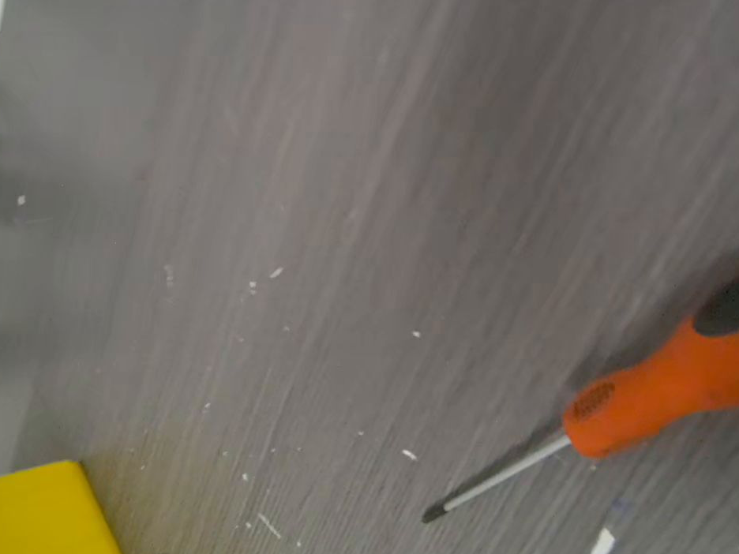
What distance is pixel 654,145 from the camera at? Tell me briefly.

Pixel 654,145 sits about 13.6 cm away.

Give a pixel on a screwdriver, and its distance along the optical axis in cm.

725,353, 11.3 cm

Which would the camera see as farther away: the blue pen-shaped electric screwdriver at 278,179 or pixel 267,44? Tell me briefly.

This photo doesn't show any blue pen-shaped electric screwdriver.

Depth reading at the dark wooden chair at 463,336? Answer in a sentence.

The camera can't see the dark wooden chair from here.

